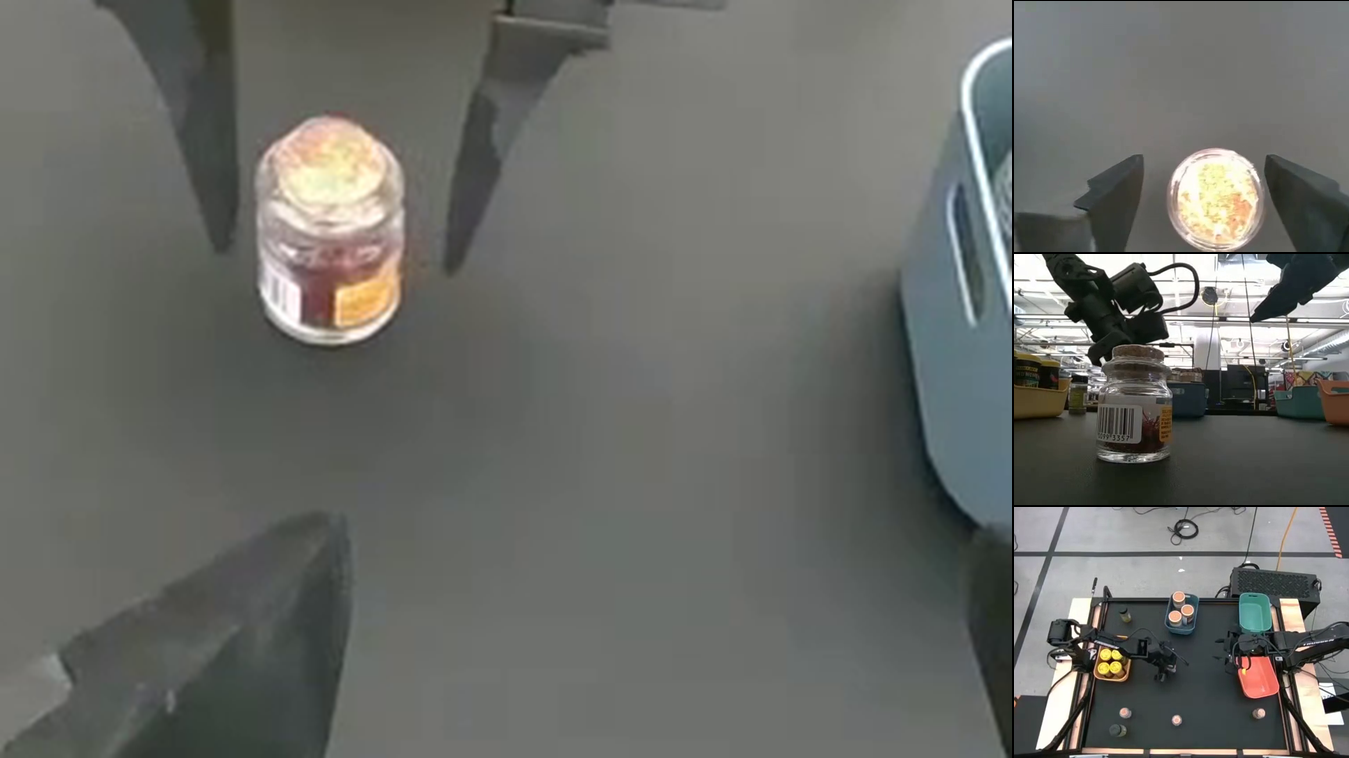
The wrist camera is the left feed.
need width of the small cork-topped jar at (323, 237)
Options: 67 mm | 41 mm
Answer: 41 mm
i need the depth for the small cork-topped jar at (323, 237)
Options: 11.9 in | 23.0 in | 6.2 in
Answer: 11.9 in
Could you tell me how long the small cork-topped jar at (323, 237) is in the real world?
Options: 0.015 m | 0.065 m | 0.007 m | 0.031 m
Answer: 0.065 m
